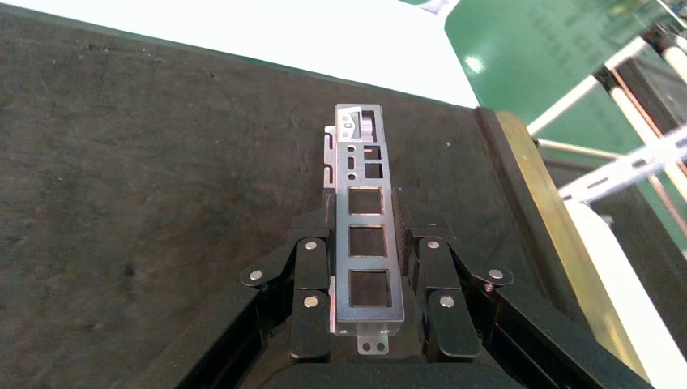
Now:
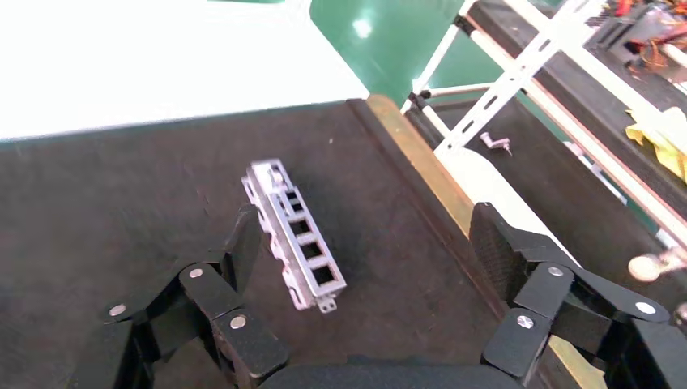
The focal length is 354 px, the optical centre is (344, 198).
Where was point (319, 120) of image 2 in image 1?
[441, 118]
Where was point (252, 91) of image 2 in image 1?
[378, 67]
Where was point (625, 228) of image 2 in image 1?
out of view
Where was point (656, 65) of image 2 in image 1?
out of view
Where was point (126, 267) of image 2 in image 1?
[200, 197]
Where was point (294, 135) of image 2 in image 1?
[411, 124]
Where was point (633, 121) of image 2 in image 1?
out of view
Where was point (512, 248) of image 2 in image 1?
on the gripper
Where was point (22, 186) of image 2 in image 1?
[133, 79]
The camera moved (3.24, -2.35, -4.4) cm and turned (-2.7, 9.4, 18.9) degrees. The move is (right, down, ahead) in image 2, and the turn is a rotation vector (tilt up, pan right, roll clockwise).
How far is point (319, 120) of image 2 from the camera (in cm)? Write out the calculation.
In image 1: (441, 118)
Lens distortion: small
Corrected for the turn = (441, 118) rotated by (2.7, -9.4, -18.9) degrees = (349, 85)
Disparity in y = 85 - 120 = -35 px
Pixels from centre = 85 - 198 = -113 px
Depth = (focal length * move down - pixels from centre * move ahead) / disparity = (354 * (-2.35) - (-113) * (-4.4)) / (-35) = (-831.9 - 497.2) / (-35) = -1329.1 / (-35) = 38.0 cm
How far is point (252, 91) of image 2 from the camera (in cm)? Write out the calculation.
In image 1: (378, 67)
Lens distortion: small
Corrected for the turn = (378, 67) rotated by (2.7, -9.4, -18.9) degrees = (273, 52)
Disparity in y = 52 - 91 = -39 px
Pixels from centre = 52 - 198 = -146 px
Depth = (focal length * move down - pixels from centre * move ahead) / disparity = (354 * (-2.35) - (-146) * (-4.4)) / (-39) = (-831.9 - 642.4) / (-39) = -1474.3 / (-39) = 37.8 cm
